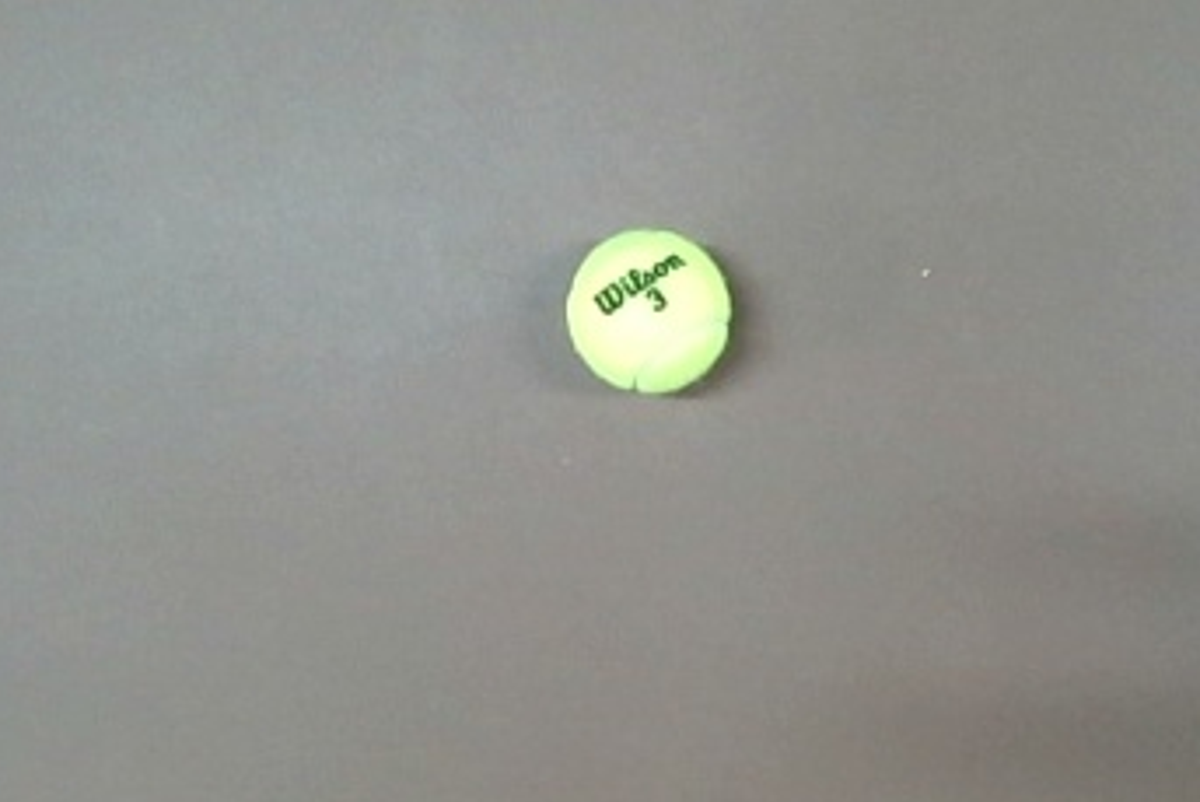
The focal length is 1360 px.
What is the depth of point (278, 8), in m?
0.595
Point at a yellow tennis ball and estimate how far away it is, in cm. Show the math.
Pixel: (645, 313)
Endpoints: (565, 311), (732, 311)
Size in the image = 732 - 565 = 167 px
Physical size ≈ 7.0 cm
Distance = focal length × physical size / size in the image = 1360 × 7.0 / 167 = 57.0 cm
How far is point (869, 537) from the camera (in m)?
0.627
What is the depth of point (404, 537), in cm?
63.0
